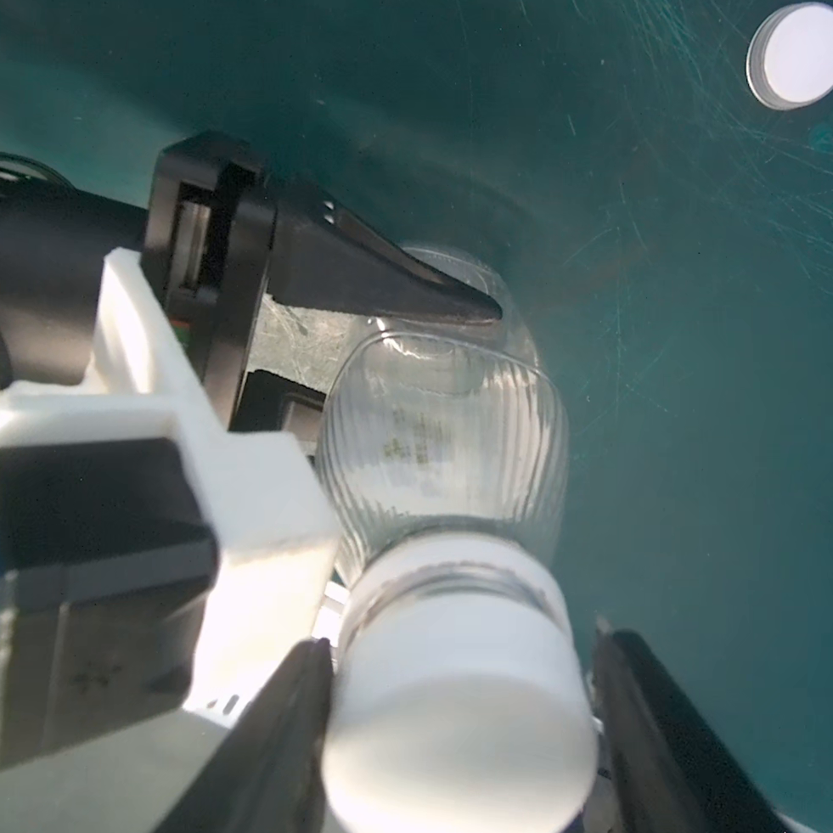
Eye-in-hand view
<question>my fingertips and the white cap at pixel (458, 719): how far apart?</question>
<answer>1.7 cm.</answer>
